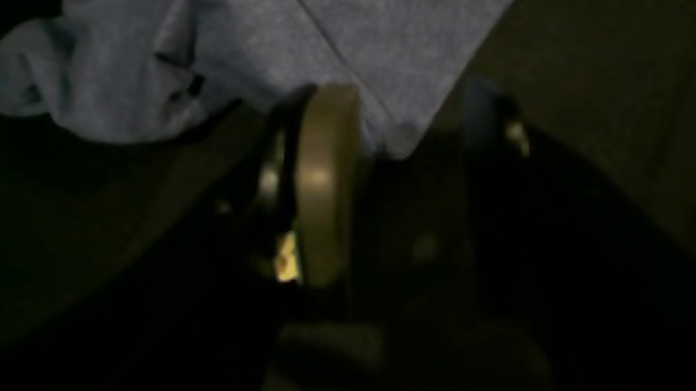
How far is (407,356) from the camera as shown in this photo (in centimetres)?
26.9

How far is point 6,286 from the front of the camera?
10.12 inches

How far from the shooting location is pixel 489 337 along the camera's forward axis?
27.3cm

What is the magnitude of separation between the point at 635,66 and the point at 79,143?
286mm

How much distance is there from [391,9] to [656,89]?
0.508 feet

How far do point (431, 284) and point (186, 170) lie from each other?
127 millimetres

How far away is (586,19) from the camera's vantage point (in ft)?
0.949

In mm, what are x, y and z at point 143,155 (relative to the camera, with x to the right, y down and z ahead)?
(-93, -19, 265)

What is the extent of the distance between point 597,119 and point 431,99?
0.092m

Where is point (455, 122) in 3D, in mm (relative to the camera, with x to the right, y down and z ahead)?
(55, -38, 277)

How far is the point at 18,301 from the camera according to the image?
257 mm

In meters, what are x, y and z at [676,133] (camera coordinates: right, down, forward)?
(0.182, -0.034, 0.289)

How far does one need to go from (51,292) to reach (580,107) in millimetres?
267

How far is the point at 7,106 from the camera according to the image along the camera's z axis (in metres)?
0.241

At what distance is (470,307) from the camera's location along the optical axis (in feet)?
0.896

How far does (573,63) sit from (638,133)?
0.171ft

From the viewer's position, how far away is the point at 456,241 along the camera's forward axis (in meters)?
0.275

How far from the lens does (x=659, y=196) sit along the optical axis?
0.285m
